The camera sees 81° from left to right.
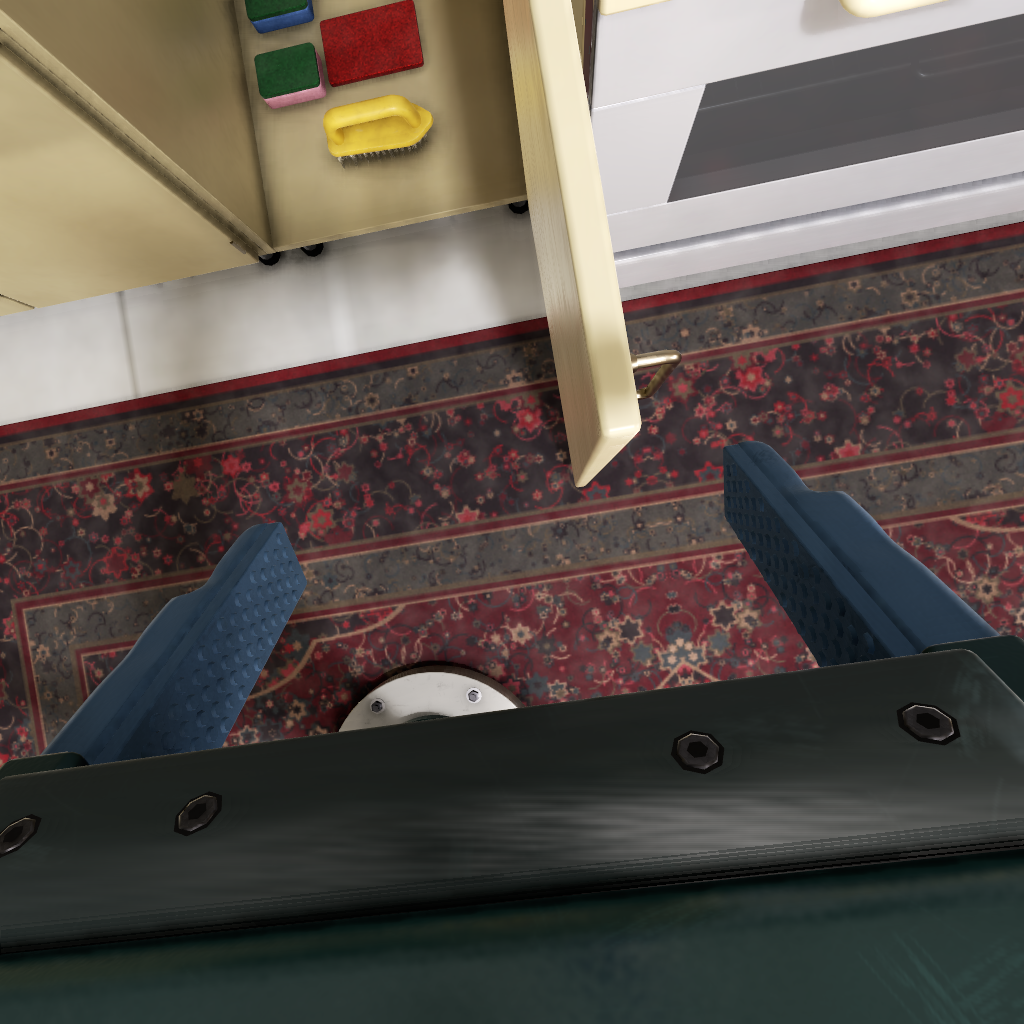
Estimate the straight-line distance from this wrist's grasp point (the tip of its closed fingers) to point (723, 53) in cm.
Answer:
51.4

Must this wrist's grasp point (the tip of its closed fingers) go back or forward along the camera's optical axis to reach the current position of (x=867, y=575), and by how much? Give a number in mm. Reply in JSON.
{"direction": "back", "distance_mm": 61}

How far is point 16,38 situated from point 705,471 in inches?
37.46

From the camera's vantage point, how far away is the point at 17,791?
0.069 metres

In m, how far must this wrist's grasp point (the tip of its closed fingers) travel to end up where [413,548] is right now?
0.905

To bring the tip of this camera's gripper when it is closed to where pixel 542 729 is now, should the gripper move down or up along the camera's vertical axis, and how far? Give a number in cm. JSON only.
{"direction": "down", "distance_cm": 2.1}

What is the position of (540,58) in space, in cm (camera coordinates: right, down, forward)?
(1.2, -18.4, 24.2)

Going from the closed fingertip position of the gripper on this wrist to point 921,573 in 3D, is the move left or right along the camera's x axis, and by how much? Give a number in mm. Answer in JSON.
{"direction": "right", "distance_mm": 64}

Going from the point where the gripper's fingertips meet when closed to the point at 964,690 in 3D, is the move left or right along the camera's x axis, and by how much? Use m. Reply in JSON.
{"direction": "right", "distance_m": 0.045}

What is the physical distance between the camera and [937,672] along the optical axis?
2.33 inches

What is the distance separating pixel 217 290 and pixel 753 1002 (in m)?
1.244

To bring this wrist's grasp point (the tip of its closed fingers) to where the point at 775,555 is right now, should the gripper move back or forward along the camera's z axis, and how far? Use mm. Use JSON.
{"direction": "back", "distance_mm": 35}

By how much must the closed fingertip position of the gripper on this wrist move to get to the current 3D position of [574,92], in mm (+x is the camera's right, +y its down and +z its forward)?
(28, -170, 87)

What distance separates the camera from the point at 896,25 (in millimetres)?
473

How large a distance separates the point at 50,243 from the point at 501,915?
1047mm

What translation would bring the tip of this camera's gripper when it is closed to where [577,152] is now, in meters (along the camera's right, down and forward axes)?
(0.029, -0.146, 0.087)

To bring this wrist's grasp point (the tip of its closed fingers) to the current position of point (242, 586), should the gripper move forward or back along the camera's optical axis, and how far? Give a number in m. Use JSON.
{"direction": "back", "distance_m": 0.022}

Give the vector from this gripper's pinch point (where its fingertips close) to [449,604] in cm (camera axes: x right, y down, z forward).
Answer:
(-10.6, 15.8, 88.3)

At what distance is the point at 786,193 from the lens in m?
0.731

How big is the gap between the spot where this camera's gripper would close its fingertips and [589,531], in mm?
871
